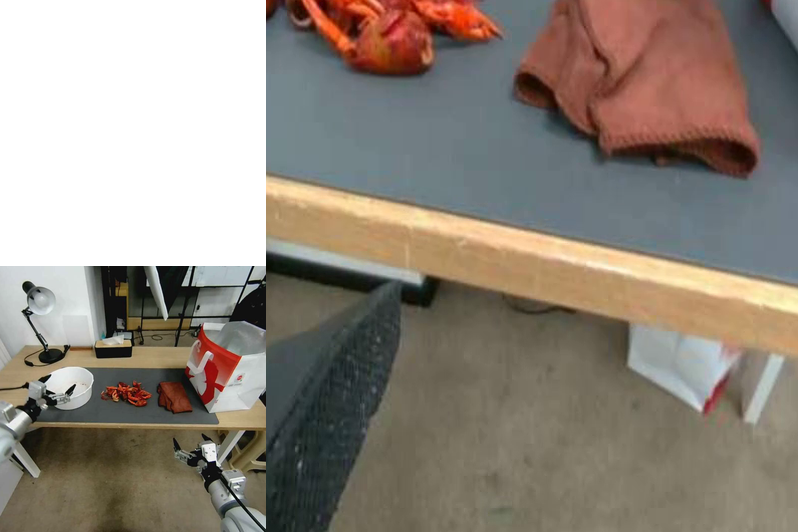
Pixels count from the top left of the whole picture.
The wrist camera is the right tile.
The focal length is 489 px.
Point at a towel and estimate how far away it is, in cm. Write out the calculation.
Position in the image: (640, 63)
Edges: (532, 42), (746, 94)
Size in the image = √((746 − 532)² + (94 − 42)²) = 220 px
True size ≈ 13.1 cm
Distance = focal length × true size ÷ size in the image = 489 × 13.1 ÷ 220 = 29.1 cm
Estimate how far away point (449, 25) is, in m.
0.320
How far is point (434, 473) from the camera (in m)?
0.929
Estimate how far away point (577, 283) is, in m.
0.220
